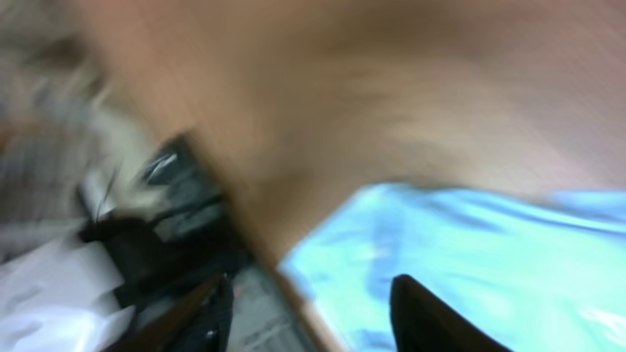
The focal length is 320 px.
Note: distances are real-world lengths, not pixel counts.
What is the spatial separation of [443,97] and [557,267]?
0.165 metres

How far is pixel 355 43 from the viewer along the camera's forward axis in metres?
0.312

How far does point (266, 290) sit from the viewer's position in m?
0.323

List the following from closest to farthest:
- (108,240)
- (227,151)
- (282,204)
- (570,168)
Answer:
(108,240) → (570,168) → (282,204) → (227,151)

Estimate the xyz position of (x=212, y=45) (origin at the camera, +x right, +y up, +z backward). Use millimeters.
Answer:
(-116, 154, -377)

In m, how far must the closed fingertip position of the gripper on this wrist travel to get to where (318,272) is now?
0.238

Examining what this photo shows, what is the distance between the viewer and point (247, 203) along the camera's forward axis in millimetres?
356

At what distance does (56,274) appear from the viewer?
17.5 centimetres

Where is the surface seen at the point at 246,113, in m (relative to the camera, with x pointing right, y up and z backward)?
(-0.071, 0.069, -0.358)

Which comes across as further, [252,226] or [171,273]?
[252,226]

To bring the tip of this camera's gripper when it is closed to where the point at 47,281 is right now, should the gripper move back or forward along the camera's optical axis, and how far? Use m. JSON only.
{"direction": "forward", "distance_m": 0.076}

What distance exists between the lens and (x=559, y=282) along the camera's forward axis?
0.812 feet

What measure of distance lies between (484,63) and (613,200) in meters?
0.143

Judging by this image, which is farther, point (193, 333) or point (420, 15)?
point (420, 15)

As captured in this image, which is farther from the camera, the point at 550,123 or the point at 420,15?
the point at 420,15

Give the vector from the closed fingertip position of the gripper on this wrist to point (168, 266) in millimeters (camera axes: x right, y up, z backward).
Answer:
(-96, -28, -120)

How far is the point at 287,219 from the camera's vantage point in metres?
0.337

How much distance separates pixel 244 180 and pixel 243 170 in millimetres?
11

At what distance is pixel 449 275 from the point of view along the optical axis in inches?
10.93

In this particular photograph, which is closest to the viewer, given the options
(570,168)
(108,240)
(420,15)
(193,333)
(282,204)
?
(193,333)

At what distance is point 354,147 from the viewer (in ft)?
1.021

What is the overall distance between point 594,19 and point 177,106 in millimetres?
416

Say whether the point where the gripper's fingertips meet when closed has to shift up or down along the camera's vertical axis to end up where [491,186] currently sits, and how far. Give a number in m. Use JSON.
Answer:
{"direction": "up", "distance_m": 0.025}

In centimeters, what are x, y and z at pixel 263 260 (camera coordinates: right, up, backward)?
(-5.1, -9.4, -34.7)

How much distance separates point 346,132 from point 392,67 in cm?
7.4

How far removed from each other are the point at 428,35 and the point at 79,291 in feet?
1.062

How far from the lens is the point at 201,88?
1.254 ft
